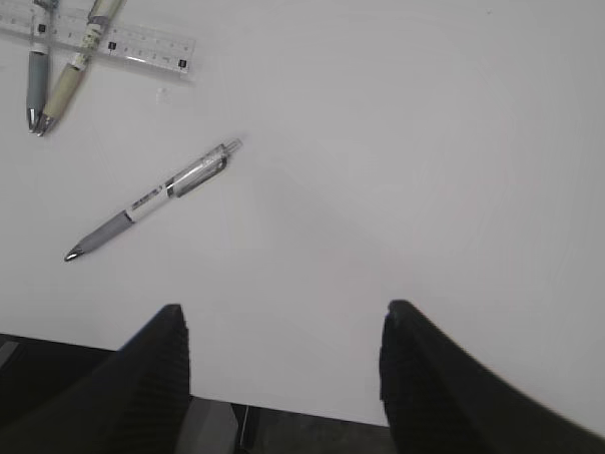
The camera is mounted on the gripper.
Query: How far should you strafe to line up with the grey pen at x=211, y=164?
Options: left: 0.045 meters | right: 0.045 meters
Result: left: 0.045 meters
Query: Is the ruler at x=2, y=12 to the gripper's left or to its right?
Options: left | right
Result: left
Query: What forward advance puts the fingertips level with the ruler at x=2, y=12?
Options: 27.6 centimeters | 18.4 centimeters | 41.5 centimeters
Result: 27.6 centimeters
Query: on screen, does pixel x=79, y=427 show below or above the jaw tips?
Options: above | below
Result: below
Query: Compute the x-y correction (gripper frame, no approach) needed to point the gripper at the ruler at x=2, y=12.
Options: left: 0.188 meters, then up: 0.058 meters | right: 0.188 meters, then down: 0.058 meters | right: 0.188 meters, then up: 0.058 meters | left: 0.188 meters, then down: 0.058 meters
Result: left: 0.188 meters, then up: 0.058 meters
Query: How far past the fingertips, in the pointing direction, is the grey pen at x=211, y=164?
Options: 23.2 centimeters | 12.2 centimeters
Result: 23.2 centimeters
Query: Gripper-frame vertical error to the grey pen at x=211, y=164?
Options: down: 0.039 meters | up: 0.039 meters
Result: down: 0.039 meters
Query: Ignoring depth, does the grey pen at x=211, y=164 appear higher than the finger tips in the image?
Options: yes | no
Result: yes
